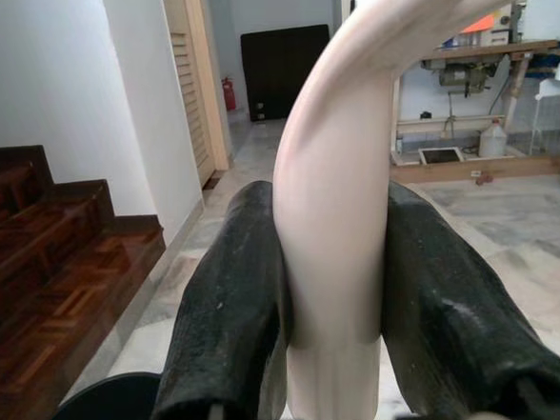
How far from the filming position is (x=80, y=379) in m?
0.981

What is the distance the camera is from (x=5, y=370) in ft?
3.011

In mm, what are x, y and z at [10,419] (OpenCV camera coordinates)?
(-571, 443, 831)

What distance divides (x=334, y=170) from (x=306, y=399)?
53 mm

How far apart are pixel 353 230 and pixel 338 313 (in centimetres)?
1.8

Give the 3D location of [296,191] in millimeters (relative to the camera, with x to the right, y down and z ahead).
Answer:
(3, -3, 63)

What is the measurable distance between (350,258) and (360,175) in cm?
1.5

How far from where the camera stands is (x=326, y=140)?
5.9cm

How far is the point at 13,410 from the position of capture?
84.3 centimetres

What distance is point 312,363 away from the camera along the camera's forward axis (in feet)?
0.258

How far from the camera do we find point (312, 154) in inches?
2.37

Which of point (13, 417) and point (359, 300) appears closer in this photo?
point (359, 300)

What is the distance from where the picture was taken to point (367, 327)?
79 mm

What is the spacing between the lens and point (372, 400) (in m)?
0.100

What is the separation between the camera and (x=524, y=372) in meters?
0.075

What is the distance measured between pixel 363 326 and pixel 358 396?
0.023m

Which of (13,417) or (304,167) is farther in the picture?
(13,417)

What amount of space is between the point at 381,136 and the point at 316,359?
1.80 inches

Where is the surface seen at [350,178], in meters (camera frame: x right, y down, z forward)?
(0.011, -0.005, 0.061)

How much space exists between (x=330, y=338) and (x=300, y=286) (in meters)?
0.015
